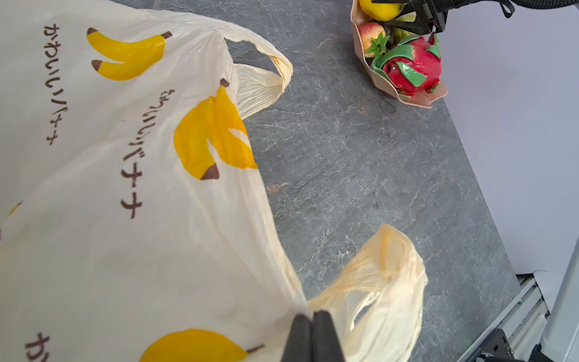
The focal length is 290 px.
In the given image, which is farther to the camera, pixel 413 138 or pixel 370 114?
pixel 413 138

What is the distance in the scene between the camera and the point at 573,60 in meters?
0.517

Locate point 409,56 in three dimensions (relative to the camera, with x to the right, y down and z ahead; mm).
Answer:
(205, -198, 474)

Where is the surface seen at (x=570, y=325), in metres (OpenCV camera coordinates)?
(0.332, 0.159, 0.329)

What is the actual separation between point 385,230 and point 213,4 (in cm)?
41.0

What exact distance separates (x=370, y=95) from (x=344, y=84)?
0.065 metres

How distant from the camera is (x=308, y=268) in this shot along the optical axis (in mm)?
363

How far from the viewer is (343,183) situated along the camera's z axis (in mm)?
434

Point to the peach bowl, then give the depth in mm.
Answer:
[358,39], 462 mm

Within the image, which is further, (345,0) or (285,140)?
(345,0)

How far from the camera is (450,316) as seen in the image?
46.4 cm

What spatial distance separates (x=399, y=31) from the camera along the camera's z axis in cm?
49.9

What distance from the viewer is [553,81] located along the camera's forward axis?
54.4 cm

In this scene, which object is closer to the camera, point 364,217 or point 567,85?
point 364,217

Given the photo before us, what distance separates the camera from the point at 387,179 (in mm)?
485

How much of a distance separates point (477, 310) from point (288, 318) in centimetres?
55.1

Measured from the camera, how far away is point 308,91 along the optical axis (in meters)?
0.454

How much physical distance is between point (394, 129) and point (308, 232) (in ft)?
0.938
